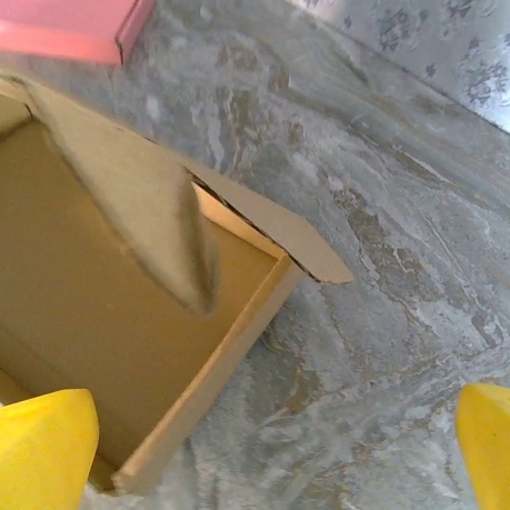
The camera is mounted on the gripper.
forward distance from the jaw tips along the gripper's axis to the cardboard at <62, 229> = 8.7 in
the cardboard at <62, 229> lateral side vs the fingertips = Left
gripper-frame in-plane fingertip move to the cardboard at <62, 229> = Left: 6.0 in, then down: 2.1 in
